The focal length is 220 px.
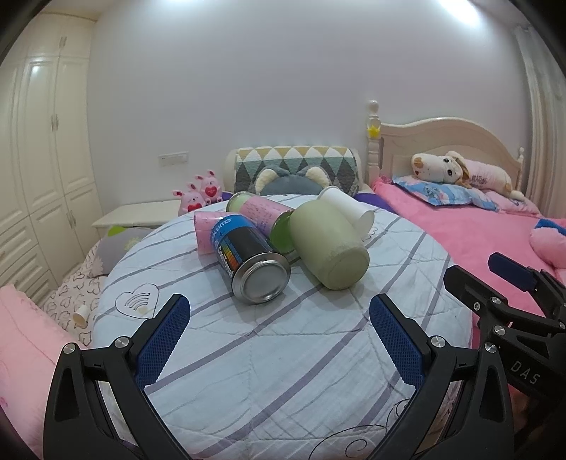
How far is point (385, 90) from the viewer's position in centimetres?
101.7

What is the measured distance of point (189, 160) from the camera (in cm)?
133.6

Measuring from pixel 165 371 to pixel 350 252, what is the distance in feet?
0.683

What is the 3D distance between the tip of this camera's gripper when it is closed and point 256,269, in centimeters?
7.4

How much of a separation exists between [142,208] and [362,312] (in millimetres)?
1613

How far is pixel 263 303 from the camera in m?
0.224

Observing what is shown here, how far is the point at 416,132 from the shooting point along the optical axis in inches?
42.21

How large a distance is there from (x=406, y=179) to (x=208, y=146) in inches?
48.82

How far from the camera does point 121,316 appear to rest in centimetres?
19.0

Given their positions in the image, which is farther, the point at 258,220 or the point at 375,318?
the point at 258,220

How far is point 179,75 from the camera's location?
1065 millimetres

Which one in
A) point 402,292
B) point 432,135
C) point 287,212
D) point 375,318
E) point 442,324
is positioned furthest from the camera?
point 432,135

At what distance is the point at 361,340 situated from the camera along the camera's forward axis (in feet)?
0.555

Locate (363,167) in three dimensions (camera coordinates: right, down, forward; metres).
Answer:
(0.533, -0.403, 1.247)

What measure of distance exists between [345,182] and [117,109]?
1.765 m

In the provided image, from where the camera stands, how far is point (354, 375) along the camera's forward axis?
137mm

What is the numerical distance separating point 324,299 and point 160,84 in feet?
5.392

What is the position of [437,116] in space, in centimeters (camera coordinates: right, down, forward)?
(107.4, -78.4, 102.7)

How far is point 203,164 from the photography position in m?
1.342

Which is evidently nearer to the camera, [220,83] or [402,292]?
[402,292]

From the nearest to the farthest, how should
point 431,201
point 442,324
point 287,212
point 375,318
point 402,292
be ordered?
point 375,318, point 442,324, point 402,292, point 287,212, point 431,201

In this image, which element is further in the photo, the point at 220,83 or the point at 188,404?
the point at 220,83

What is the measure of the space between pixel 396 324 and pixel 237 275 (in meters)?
0.152

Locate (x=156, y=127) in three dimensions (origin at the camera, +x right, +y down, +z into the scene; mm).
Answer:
(-859, -737, 1235)

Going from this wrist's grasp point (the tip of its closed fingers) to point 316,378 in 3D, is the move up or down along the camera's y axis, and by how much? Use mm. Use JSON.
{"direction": "down", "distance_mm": 79}

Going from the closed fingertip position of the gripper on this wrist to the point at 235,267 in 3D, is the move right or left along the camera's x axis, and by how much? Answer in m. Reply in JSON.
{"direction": "left", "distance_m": 0.040}

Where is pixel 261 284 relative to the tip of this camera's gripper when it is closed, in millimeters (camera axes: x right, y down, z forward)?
(-17, 17, 81)
